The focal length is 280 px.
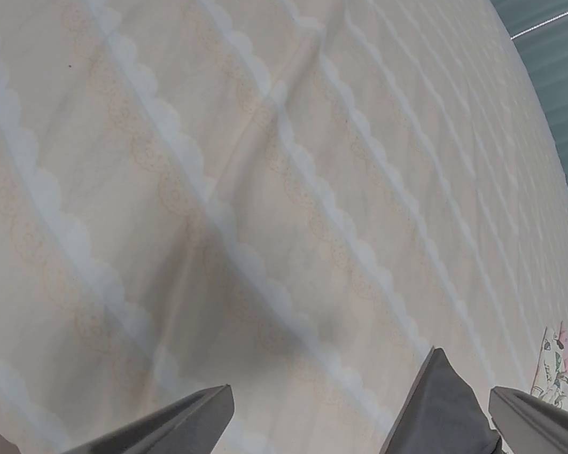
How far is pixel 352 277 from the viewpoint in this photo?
197 millimetres

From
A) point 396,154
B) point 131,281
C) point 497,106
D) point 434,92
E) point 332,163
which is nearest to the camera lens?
point 131,281

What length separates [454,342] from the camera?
0.24 metres

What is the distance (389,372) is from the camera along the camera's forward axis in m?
0.20

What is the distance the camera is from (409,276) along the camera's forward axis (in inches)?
8.79

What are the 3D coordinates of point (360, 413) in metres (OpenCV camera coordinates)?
(0.052, 0.142, 0.177)

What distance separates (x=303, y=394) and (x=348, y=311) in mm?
66

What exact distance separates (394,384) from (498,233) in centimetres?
28.5

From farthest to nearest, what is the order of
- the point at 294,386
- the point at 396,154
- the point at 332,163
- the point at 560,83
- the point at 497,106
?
the point at 560,83 > the point at 497,106 > the point at 396,154 > the point at 332,163 > the point at 294,386

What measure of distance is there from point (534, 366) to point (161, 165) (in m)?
0.65

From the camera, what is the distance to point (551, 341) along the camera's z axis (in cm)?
37.7

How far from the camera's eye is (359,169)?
21.7 centimetres

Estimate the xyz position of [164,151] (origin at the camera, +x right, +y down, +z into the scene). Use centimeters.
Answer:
(-6.8, -4.2, 15.5)

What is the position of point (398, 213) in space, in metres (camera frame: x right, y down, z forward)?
(0.099, -0.013, 0.230)

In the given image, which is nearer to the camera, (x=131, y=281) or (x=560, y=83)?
(x=131, y=281)

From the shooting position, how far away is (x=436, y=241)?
0.818ft

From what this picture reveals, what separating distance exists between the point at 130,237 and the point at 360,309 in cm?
15.6

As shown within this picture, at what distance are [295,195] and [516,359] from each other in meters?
0.45

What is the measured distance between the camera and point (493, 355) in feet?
0.91

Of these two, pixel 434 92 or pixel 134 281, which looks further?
pixel 434 92

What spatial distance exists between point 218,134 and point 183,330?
0.11 meters

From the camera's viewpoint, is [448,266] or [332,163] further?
[448,266]

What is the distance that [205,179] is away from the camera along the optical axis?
163 mm
